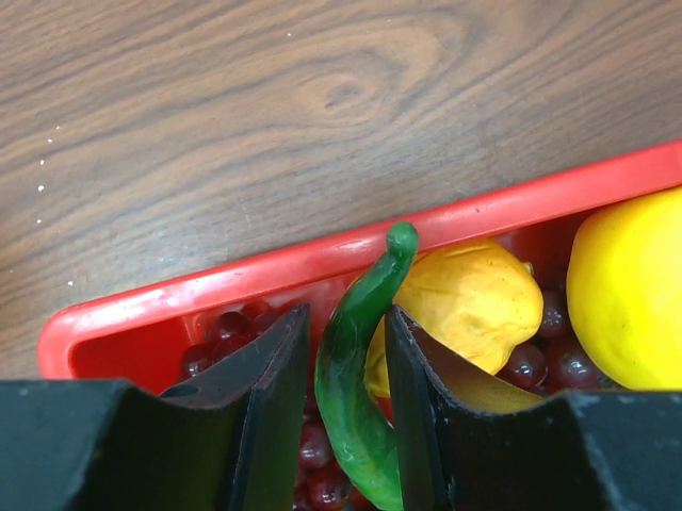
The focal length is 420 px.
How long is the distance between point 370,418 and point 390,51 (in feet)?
0.56

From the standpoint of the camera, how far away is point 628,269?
0.13 meters

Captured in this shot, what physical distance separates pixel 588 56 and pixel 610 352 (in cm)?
14.4

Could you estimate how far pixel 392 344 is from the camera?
11.7 cm

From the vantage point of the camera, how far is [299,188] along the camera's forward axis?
0.22 m

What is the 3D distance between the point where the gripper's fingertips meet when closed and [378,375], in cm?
3.9

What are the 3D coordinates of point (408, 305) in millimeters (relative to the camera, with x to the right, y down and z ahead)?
(23, 16, 161)

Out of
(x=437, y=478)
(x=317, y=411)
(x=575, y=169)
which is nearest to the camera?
(x=437, y=478)

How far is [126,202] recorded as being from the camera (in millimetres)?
226

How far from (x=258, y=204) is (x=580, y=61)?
0.17 metres

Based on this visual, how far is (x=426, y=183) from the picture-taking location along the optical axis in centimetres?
21.2

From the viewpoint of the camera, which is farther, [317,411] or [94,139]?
[94,139]

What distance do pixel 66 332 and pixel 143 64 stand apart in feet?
0.47

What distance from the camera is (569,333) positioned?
174 millimetres

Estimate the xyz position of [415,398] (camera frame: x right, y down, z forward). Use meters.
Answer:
(0.012, 0.026, 0.080)

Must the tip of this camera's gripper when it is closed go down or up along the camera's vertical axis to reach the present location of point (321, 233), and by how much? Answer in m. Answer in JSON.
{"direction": "up", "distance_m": 0.033}

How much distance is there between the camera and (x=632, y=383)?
140 mm

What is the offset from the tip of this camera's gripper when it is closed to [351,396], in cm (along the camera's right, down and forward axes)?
(0.2, 3.0, 0.1)

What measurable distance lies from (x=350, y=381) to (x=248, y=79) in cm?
15.9

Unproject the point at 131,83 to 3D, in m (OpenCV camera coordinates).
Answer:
(-0.114, -0.094, 0.218)

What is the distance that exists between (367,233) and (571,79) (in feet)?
0.47

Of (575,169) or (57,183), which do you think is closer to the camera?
(575,169)

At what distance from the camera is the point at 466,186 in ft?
0.69

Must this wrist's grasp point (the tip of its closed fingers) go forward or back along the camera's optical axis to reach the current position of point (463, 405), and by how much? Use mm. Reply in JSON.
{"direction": "back", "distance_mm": 88}

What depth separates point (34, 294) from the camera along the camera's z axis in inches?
9.32

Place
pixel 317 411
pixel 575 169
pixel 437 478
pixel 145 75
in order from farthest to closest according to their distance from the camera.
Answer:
1. pixel 145 75
2. pixel 317 411
3. pixel 575 169
4. pixel 437 478
